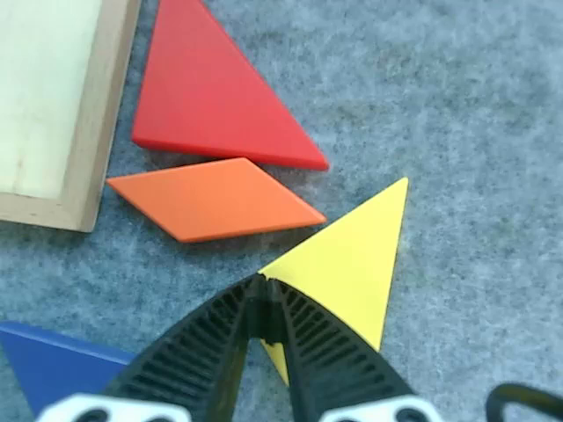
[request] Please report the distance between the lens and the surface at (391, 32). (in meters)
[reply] 0.147 m
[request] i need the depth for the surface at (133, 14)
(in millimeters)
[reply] 146 mm
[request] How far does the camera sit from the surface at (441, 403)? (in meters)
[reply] 0.129 m
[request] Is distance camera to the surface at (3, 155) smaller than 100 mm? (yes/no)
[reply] no
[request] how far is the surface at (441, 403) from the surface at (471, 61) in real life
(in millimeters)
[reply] 119 mm
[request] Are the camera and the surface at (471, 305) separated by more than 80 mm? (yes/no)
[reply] yes
